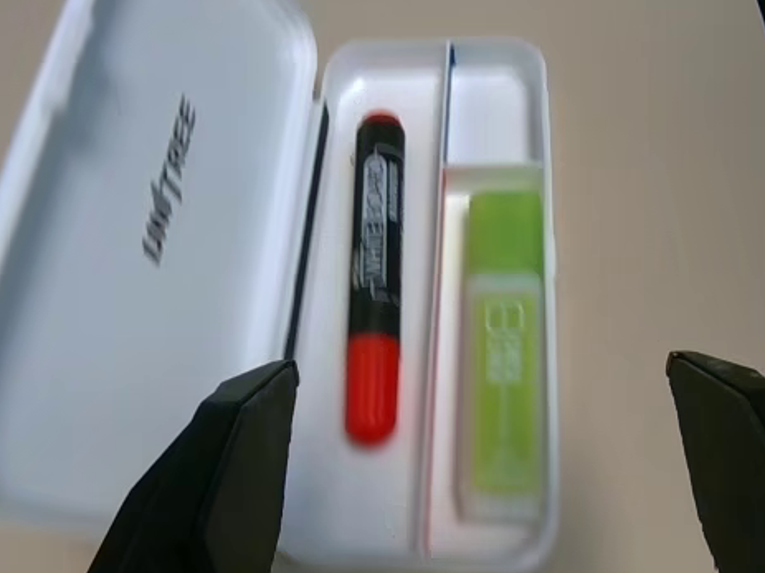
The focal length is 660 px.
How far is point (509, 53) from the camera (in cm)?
27.1
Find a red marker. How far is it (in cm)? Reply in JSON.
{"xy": [372, 369], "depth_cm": 20.1}
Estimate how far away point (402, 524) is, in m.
0.19
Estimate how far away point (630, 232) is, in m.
0.23
